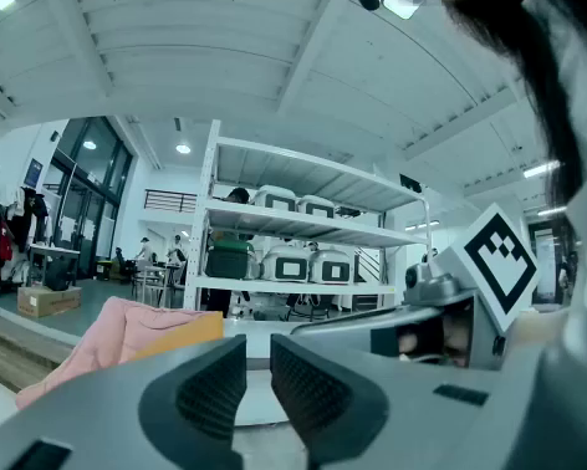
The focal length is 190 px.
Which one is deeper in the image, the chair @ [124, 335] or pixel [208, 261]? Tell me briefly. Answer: Probably pixel [208, 261].
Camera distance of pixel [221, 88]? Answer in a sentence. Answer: I'd estimate 1.55 m.
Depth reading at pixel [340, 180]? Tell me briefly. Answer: 1.47 m.
